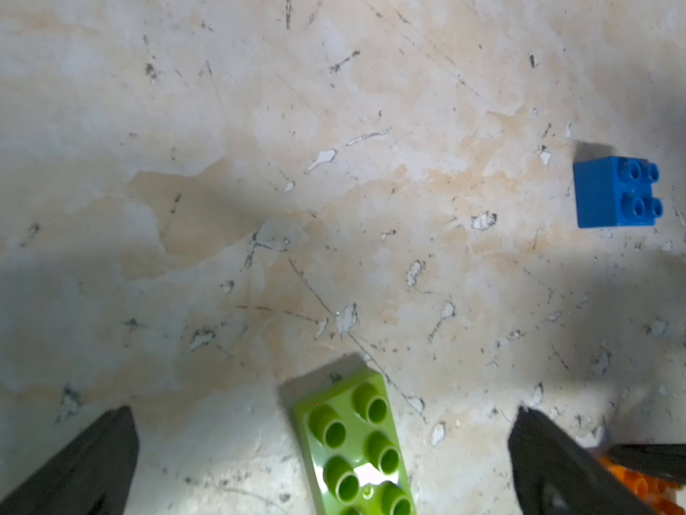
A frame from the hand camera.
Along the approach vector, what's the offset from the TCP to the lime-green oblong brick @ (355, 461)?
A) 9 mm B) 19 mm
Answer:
B) 19 mm
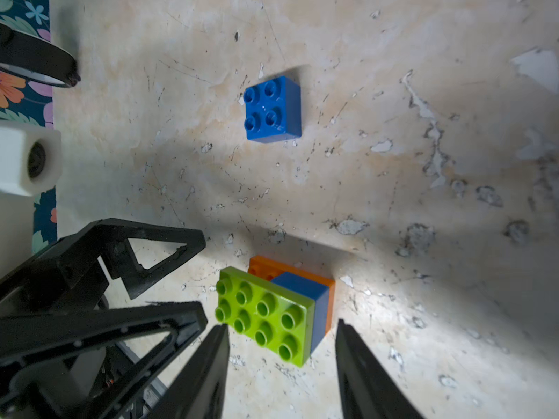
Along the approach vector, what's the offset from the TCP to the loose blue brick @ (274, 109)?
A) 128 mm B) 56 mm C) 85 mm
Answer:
C) 85 mm
